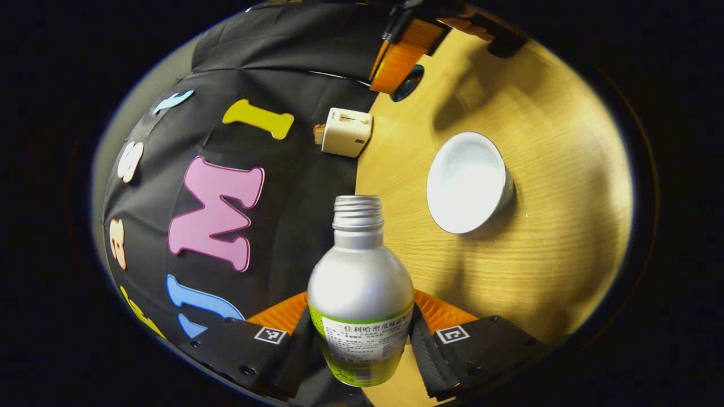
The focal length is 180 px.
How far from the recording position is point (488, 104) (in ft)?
0.375

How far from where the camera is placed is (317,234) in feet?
1.406

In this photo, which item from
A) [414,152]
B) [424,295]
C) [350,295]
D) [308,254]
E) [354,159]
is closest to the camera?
[350,295]

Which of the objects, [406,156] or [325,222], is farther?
[325,222]

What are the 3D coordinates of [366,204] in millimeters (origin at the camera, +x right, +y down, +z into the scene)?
(3, -1, 88)

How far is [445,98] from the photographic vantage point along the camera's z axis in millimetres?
185

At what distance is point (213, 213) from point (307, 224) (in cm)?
23.7

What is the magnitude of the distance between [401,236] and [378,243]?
185 millimetres

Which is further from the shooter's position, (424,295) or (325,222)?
(325,222)

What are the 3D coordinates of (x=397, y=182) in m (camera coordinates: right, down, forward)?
(0.063, -0.047, 0.305)

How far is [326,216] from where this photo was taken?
458mm

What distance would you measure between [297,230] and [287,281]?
0.139 meters

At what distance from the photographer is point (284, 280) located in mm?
351

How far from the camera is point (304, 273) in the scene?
1.247ft

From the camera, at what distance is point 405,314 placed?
0.246 feet

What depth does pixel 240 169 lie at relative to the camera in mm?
375

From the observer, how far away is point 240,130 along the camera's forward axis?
1.331 feet

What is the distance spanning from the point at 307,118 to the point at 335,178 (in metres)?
0.289

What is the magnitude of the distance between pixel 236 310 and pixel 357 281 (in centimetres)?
40.7

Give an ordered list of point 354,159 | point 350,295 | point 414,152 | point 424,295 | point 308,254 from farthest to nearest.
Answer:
point 354,159
point 308,254
point 414,152
point 424,295
point 350,295

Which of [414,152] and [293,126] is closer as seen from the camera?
[414,152]

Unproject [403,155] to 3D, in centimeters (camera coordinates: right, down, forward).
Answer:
(7.3, -10.1, 30.0)

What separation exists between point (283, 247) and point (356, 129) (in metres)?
0.382
